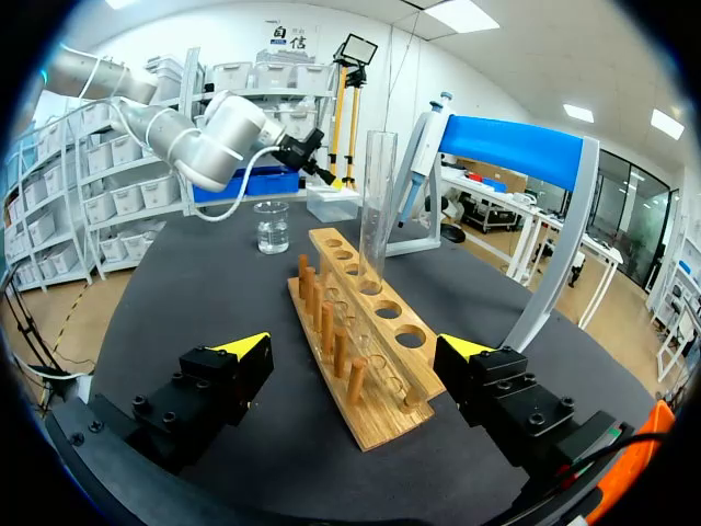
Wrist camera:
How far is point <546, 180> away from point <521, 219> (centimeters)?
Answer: 414.8 centimeters
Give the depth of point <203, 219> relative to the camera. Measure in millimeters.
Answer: 541 millimeters
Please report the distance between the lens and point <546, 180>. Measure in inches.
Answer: 7.1 inches
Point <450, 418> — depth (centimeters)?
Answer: 16.0 centimeters
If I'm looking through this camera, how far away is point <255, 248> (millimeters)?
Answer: 420 millimeters
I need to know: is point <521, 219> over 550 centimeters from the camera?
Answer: no
